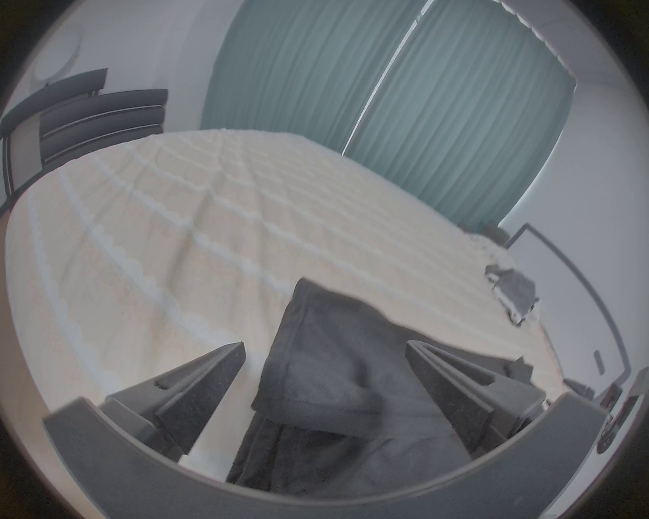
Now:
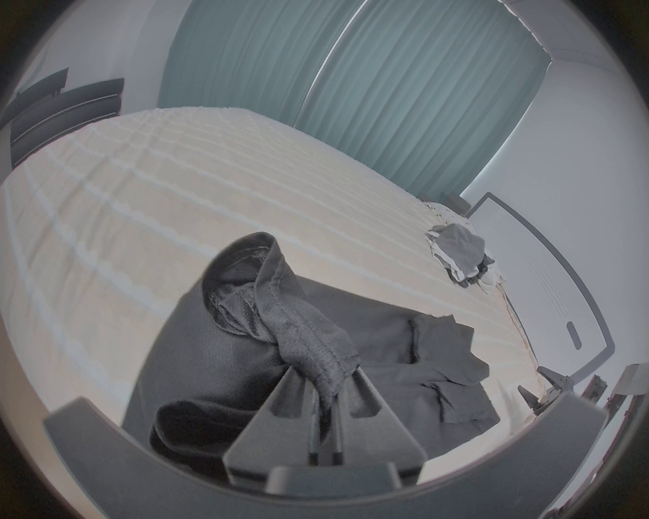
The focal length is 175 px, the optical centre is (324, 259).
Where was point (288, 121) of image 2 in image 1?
[337, 148]
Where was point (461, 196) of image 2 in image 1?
[500, 225]
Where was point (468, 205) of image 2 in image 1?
[507, 235]
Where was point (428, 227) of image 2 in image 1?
[482, 267]
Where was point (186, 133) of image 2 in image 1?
[280, 168]
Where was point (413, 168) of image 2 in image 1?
[456, 198]
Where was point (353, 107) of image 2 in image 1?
[401, 137]
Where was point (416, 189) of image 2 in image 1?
[458, 218]
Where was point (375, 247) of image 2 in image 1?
[471, 304]
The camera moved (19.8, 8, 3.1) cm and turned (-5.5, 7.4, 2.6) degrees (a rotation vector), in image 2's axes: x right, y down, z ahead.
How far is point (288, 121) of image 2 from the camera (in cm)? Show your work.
Match in image 1: (337, 148)
Lens distortion: too large to triangulate
Depth by eye ≈ 122.8 cm
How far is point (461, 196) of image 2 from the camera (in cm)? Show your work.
Match in image 1: (500, 225)
Lens distortion: too large to triangulate
Depth by eye ≈ 142.1 cm
